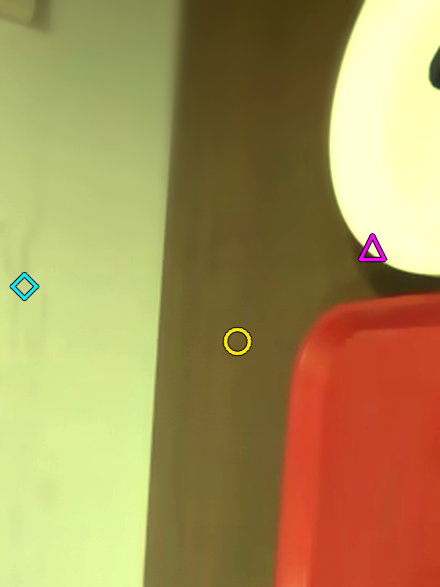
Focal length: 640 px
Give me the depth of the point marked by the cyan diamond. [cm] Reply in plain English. About 58.6 cm.
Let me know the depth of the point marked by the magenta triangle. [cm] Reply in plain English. Somewhere near 33.0 cm.
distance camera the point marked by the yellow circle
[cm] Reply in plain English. The depth is 49.9 cm.
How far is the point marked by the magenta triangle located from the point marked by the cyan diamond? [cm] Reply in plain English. Roughly 36.1 cm in a straight line.
